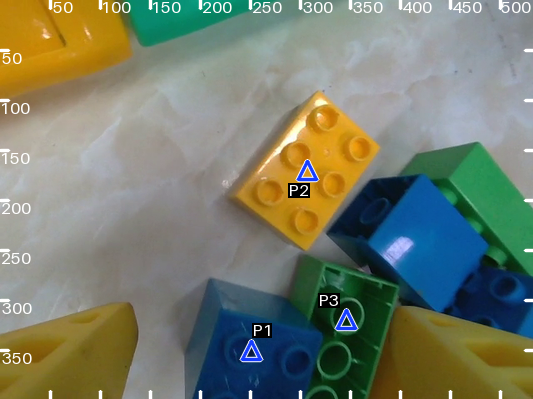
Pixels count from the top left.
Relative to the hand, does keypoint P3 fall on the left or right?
Right.

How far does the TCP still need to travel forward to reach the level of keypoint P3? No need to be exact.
0.02 m.

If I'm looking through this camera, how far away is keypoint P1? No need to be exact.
0.09 m.

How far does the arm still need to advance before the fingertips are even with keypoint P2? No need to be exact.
0.04 m.

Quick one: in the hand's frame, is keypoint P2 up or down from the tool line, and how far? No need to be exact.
Up: 0.03 m.

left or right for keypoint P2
Right.

